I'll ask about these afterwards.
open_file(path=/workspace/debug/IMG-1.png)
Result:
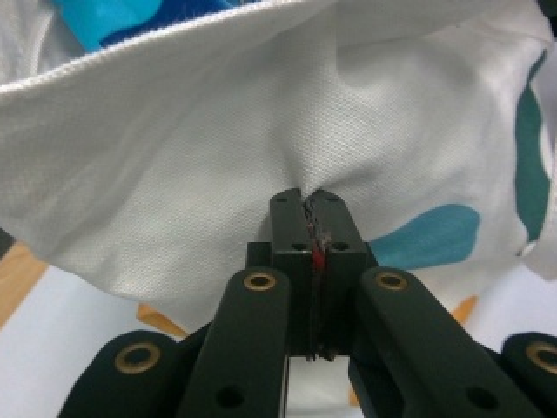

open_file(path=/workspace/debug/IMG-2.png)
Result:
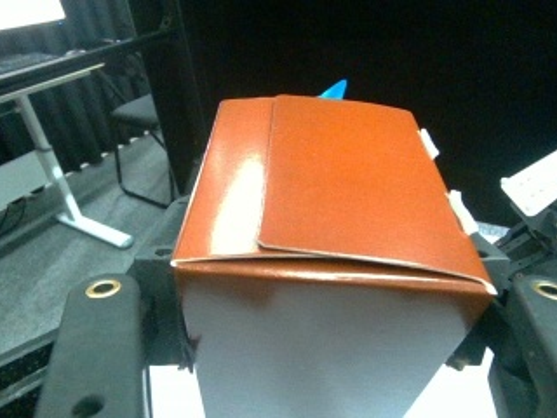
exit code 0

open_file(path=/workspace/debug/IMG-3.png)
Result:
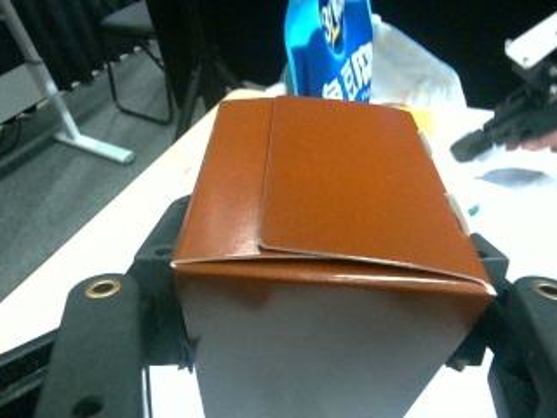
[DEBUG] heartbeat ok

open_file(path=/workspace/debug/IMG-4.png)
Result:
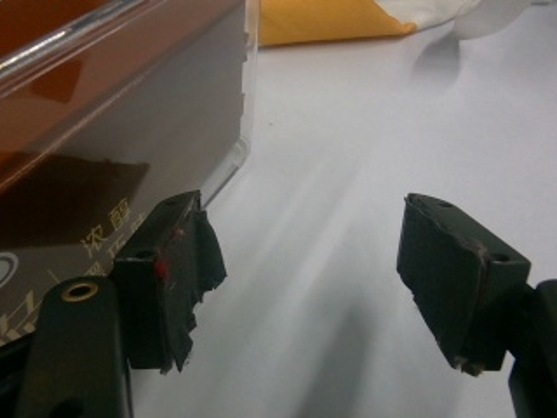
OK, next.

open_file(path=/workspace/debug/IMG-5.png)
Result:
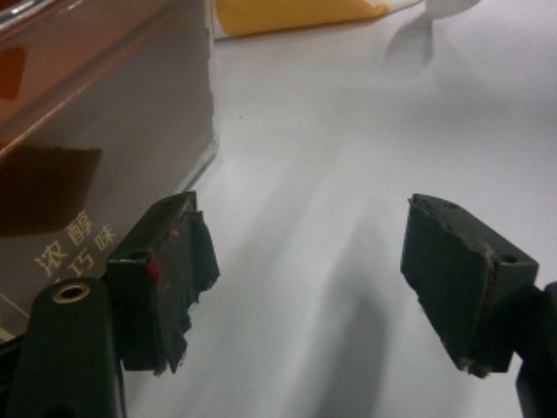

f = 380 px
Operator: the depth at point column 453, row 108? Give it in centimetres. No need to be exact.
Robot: Approx. 17 cm
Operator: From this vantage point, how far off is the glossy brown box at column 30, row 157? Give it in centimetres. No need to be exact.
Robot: Approx. 7 cm
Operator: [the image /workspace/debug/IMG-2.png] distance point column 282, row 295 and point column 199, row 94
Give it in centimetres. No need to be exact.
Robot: Approx. 142 cm
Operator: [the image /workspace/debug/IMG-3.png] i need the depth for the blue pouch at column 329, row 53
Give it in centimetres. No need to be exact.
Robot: Approx. 33 cm
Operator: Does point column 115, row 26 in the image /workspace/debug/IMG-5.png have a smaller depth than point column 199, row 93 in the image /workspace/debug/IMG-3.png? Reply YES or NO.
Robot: YES
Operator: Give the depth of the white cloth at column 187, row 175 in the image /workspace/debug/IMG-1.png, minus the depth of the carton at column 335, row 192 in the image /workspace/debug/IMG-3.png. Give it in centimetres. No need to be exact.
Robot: 4 cm
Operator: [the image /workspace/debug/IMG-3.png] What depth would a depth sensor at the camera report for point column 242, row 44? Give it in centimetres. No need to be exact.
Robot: Approx. 148 cm
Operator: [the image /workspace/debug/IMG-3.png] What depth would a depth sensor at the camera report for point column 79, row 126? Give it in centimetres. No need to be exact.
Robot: Approx. 189 cm
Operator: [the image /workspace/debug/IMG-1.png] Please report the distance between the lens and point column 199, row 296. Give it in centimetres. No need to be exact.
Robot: Approx. 14 cm
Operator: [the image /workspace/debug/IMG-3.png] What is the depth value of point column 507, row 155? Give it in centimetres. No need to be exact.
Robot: Approx. 45 cm
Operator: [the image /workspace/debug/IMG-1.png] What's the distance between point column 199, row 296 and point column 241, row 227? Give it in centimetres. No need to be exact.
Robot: Approx. 3 cm
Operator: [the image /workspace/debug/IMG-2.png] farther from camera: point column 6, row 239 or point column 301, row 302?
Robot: Point column 6, row 239
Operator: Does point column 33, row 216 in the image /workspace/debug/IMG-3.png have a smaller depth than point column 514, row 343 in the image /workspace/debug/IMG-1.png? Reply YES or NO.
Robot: NO
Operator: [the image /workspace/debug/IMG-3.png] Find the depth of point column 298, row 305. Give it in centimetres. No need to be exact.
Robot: Approx. 7 cm
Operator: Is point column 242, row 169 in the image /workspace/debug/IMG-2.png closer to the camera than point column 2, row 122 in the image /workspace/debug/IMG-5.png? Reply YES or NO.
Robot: NO
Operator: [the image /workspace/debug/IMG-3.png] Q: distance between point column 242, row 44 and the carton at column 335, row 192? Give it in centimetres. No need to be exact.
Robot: Approx. 155 cm
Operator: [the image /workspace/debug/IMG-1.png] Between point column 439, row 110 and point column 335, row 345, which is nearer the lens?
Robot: Point column 335, row 345
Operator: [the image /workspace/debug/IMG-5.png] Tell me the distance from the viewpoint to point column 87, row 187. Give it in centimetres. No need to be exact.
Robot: Approx. 9 cm
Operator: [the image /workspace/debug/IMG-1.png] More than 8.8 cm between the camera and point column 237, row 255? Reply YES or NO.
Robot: YES
